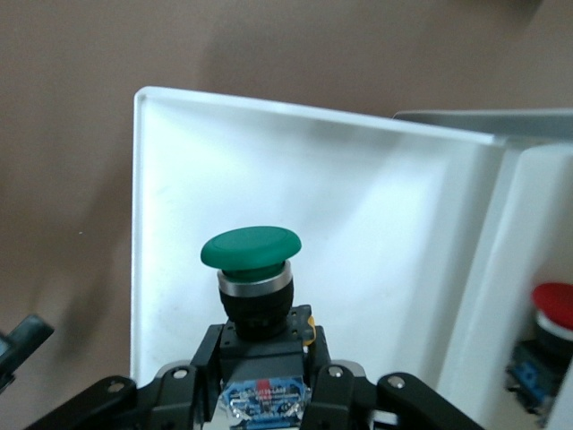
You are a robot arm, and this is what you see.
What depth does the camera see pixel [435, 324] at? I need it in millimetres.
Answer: 289 millimetres.
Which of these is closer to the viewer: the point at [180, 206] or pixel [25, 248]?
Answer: The point at [180, 206].
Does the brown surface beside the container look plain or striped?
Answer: Plain
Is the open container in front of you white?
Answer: Yes, it's white.
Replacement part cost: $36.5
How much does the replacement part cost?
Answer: The replacement part costs $36.5.
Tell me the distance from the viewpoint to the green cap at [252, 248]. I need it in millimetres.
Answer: 135 millimetres.
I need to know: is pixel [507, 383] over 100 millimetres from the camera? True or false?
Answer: True.
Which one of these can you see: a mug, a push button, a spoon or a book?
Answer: Button
